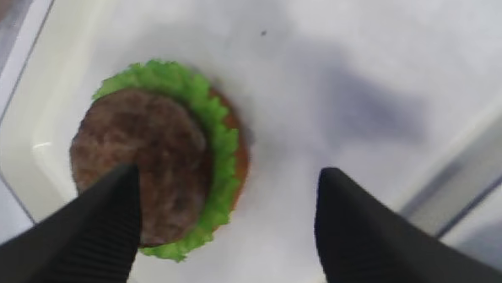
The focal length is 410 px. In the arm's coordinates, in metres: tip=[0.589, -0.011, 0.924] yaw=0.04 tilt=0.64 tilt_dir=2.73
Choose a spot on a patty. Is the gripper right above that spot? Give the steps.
Patty: pixel (133, 125)
Going straight down, the gripper lands at: (344, 133)
Error right in the image ≈ -0.088 m
Error up in the image ≈ 0.004 m
Image right, in the arm's axes = (cos(yaw), sin(yaw)) = (cos(0.04), sin(0.04)) = (0.999, 0.040)
Image up, in the arm's axes = (-sin(yaw), cos(yaw)) = (-0.040, 0.999)
Move = error right × image right + error up × image up = -0.088 × (0.999, 0.040) + 0.004 × (-0.040, 0.999) = (-0.088, 0.000) m
New position = tip + move = (0.589, -0.011) + (-0.088, 0.000) = (0.501, -0.011) m
Length of the move = √((-0.088)² + 0.000²) = 0.088 m
Lined up (within 0.02 m)? 0.088 ≥ 0.02, so no
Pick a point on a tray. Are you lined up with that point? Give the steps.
Tray: pixel (345, 29)
Going straight down, the gripper lands at: (344, 133)
Error right in the image ≈ -0.001 m
Error up in the image ≈ 0.051 m
Image right, in the arm's axes = (cos(yaw), sin(yaw)) = (cos(0.04), sin(0.04)) = (0.999, 0.040)
Image up, in the arm's axes = (-sin(yaw), cos(yaw)) = (-0.040, 0.999)
Move = error right × image right + error up × image up = -0.001 × (0.999, 0.040) + 0.051 × (-0.040, 0.999) = (-0.003, 0.051) m
New position = tip + move = (0.589, -0.011) + (-0.003, 0.051) = (0.586, 0.040) m
Length of the move = √((-0.003)² + 0.051²) = 0.051 m
Lined up (within 0.02 m)? 0.051 ≥ 0.02, so no
